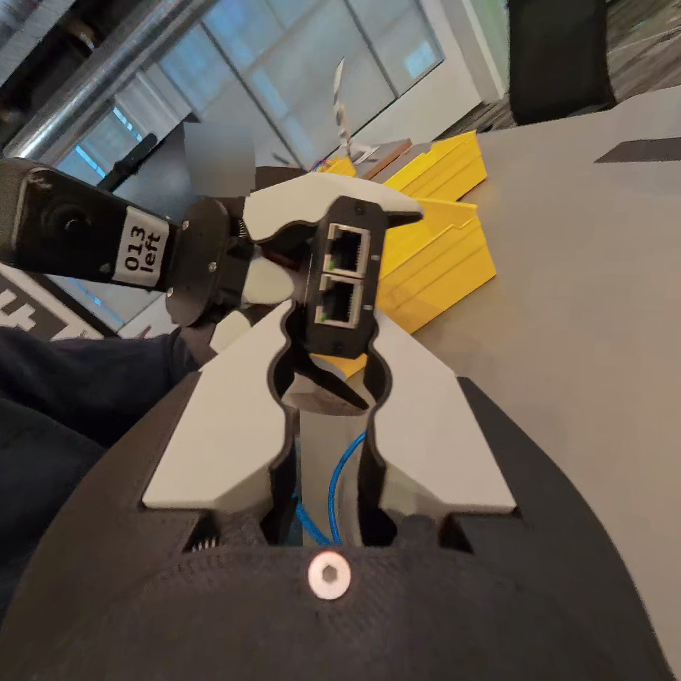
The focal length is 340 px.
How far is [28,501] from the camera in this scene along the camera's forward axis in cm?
26.7

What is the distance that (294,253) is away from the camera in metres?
0.188

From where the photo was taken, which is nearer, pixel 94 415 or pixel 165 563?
pixel 165 563

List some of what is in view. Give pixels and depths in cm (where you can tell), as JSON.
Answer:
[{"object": "black chair", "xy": [557, 31], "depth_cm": 100.6}, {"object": "dark sleeve", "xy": [6, 417], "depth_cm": 30.3}, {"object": "grey table", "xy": [584, 328], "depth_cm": 33.1}, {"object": "cord", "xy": [332, 495]}, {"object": "switch", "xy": [342, 275], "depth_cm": 11.5}]

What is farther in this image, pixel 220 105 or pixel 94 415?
pixel 220 105

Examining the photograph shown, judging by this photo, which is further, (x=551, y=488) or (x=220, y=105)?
(x=220, y=105)

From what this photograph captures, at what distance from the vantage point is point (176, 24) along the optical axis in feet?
12.115

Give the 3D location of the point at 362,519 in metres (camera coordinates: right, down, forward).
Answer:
(0.019, 0.161, 0.311)

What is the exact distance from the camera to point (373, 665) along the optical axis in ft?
0.138

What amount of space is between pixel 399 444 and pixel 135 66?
206.94 inches

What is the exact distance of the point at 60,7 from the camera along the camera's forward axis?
245.5 centimetres

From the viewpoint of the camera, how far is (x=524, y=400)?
31.2 centimetres

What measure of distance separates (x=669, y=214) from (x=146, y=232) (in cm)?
49.3

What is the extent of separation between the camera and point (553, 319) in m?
0.361

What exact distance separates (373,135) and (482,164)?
4617mm

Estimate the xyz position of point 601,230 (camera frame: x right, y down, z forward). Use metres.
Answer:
(0.306, -0.129, 0.417)

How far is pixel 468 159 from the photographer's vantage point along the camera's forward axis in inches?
30.00

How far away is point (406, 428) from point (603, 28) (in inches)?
50.82
